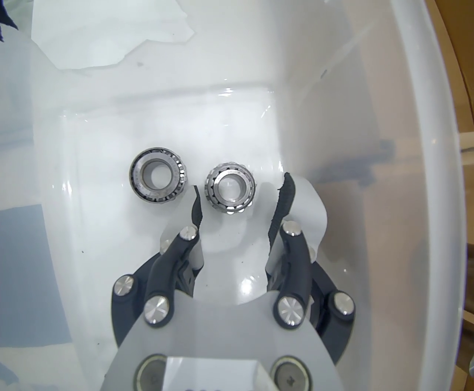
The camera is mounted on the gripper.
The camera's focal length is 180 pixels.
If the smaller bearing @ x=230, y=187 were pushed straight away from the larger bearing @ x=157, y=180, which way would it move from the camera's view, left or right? right
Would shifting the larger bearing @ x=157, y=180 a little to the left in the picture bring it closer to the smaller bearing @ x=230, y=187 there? no
